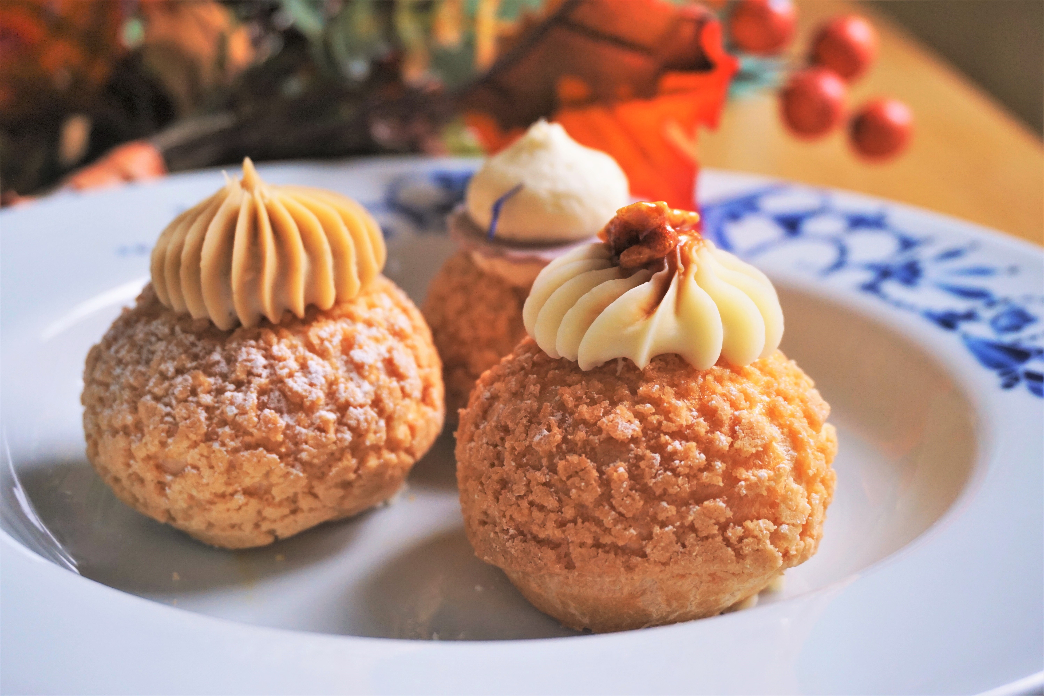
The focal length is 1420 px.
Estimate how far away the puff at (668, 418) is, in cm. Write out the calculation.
Edges: (644, 202), (644, 627)
Real size: about 6.4 cm
Size in pixels = 627 - 202 = 425 px
Distance = focal length * real size / size in pixels = 1420 * 6.4 / 425 = 21.4 cm
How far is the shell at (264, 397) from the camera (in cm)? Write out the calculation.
Edges: (83, 411), (444, 411)
Real size: about 6.1 cm
Size in pixels = 444 - 83 = 361 px
Distance = focal length * real size / size in pixels = 1420 * 6.1 / 361 = 24.0 cm
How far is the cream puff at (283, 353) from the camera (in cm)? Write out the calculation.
Edges: (247, 159), (247, 547)
Real size: about 6.5 cm
Size in pixels = 547 - 159 = 388 px
Distance = focal length * real size / size in pixels = 1420 * 6.5 / 388 = 23.8 cm
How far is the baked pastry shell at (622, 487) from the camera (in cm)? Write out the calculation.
Edges: (457, 484), (835, 484)
Real size: about 5.8 cm
Size in pixels = 835 - 457 = 378 px
Distance = focal length * real size / size in pixels = 1420 * 5.8 / 378 = 21.8 cm
